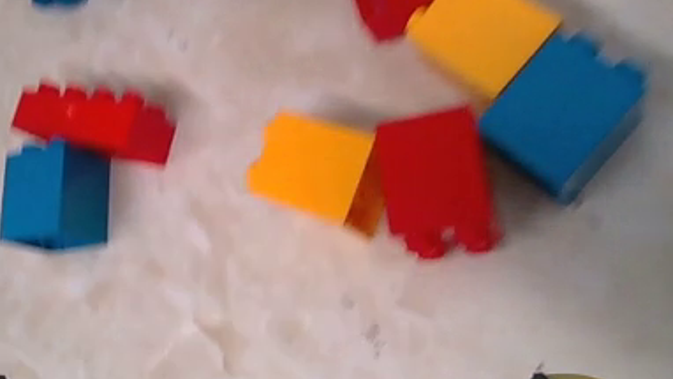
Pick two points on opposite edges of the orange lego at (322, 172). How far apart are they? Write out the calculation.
Physical span ≈ 3.0 cm
Endpoints: (308, 211), (340, 127)
Span in pixels = sqrt((340 - 308)^2 + (211 - 127)^2) = 90 px
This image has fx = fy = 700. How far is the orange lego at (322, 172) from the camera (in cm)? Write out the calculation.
Distance = focal length * physical span / span in pixels = 700 * 3.0 / 90 = 23.3 cm
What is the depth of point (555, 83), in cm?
20.8
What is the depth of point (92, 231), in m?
0.292
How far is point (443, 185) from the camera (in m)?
0.214
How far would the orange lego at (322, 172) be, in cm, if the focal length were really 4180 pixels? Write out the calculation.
Distance = focal length * physical span / span in pixels = 4180 * 3.0 / 90 = 139.3 cm
